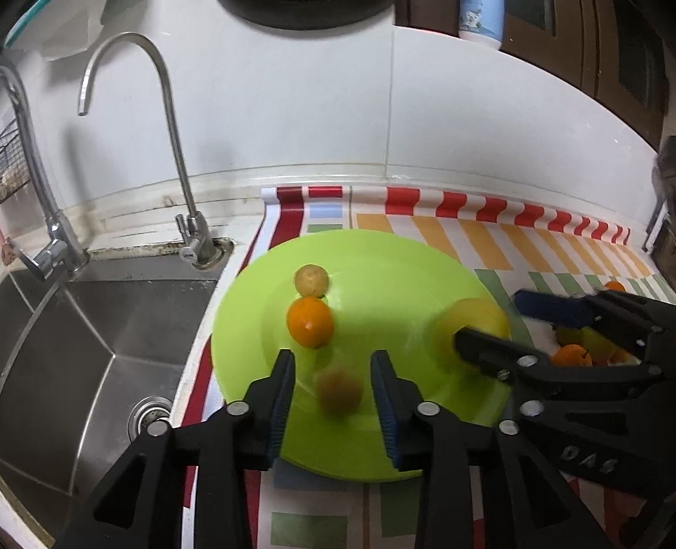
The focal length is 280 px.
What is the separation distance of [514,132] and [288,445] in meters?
0.425

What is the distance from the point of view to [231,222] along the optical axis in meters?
0.342

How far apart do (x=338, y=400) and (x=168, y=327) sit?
0.303m

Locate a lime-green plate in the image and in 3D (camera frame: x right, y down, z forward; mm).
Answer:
(381,270), at (40, -4, 251)

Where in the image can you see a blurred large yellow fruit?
(475, 322)

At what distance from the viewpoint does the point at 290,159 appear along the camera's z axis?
325mm

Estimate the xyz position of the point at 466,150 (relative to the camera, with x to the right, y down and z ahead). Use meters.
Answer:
(0.171, -0.166, 0.310)

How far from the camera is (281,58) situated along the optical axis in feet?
0.780

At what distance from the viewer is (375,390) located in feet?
0.333

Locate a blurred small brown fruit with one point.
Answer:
(338, 393)

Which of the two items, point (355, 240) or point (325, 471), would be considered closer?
point (325, 471)

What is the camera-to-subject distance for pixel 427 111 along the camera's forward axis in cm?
28.1

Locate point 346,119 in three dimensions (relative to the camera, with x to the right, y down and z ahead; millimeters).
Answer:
(10, -186, 292)

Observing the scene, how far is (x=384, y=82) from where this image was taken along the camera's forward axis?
0.851ft

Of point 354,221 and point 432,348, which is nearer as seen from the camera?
point 432,348

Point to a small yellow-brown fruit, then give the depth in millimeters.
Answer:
(312, 279), 209 millimeters

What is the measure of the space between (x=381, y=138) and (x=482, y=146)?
0.140m

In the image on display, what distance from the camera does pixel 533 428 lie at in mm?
59

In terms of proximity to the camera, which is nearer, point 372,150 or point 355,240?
point 355,240

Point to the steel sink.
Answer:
(90,342)

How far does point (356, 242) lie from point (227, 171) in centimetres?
20.7

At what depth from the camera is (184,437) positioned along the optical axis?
2.41 inches
